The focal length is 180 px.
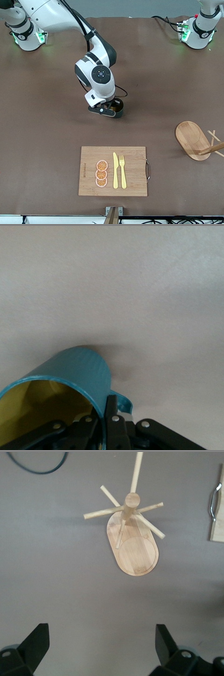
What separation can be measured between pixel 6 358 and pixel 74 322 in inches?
3.82

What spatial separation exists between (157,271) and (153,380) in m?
0.127

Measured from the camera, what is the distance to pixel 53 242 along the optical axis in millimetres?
193

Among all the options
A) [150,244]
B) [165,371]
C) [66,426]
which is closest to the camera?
[66,426]

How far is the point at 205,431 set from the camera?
0.227 metres

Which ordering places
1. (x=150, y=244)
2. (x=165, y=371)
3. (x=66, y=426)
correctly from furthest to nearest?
1. (x=165, y=371)
2. (x=150, y=244)
3. (x=66, y=426)

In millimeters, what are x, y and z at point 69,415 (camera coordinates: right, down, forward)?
(-46, 85, 197)

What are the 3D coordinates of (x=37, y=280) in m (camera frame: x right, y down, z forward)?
(-0.082, -0.064, 0.202)

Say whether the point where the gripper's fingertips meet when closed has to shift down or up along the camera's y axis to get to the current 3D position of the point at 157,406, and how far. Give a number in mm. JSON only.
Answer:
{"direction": "down", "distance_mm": 26}

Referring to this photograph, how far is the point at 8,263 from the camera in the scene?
7.87 inches

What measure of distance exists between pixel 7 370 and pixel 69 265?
0.486ft

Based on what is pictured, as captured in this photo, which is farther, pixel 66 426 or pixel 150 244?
pixel 150 244

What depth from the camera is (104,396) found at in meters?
0.145

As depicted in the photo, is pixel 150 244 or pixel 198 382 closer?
pixel 150 244

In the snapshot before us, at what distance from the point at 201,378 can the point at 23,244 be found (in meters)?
0.252

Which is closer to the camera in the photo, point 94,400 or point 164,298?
point 94,400

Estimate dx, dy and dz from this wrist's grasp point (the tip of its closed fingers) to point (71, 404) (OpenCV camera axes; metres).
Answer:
(-0.043, 0.018, 0.050)

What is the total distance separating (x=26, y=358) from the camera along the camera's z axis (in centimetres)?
22.2

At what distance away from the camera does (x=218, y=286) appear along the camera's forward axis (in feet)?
0.635

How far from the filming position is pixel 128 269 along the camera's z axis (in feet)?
0.644

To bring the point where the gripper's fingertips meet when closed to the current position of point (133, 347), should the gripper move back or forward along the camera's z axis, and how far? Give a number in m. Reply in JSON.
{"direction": "forward", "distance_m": 0.048}

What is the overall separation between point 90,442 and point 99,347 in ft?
0.408

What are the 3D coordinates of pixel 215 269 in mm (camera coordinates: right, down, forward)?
(113, -74, 191)

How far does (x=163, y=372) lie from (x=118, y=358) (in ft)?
0.187

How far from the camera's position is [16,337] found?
0.713ft

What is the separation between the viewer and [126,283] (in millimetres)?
199

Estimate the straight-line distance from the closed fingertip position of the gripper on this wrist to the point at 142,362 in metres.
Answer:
0.073
